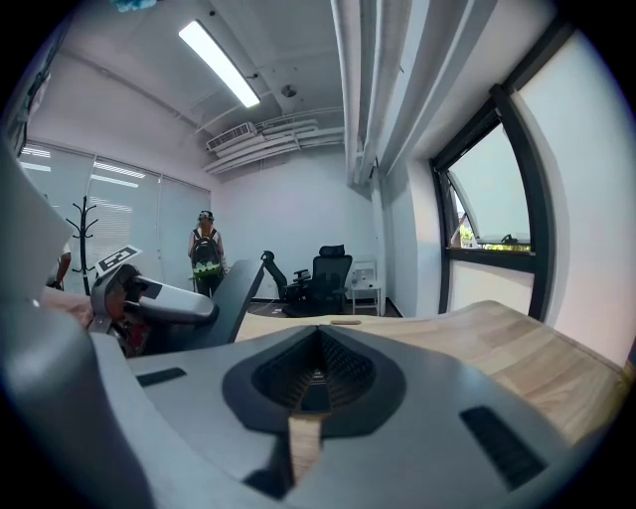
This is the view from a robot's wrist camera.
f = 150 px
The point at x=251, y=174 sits 2.53m from the camera.
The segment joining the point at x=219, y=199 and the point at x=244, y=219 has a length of 0.84m.
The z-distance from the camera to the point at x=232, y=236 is 2.63m.
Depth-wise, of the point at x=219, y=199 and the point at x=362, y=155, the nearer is the point at x=362, y=155.
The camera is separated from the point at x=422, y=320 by 0.44m.
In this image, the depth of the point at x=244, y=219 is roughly 2.57m.
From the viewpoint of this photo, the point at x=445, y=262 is 1.07m away.
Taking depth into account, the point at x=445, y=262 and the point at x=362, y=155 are 1.60m apart.
